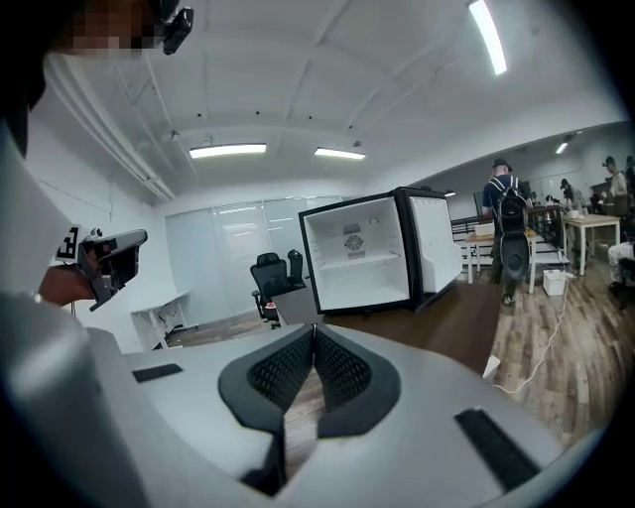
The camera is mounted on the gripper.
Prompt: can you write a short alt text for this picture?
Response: a gripper's wide-angle view of a small open fridge on a brown table in a bright white room with people in the background.

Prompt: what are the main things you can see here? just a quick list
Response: open mini fridge, office chair, tables, people, gripper jaws

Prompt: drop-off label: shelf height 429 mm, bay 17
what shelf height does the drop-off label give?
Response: 429 mm

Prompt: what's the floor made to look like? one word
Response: wood

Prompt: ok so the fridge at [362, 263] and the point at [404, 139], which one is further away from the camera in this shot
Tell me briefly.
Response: The point at [404, 139] is further away.

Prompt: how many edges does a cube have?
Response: 12 edges

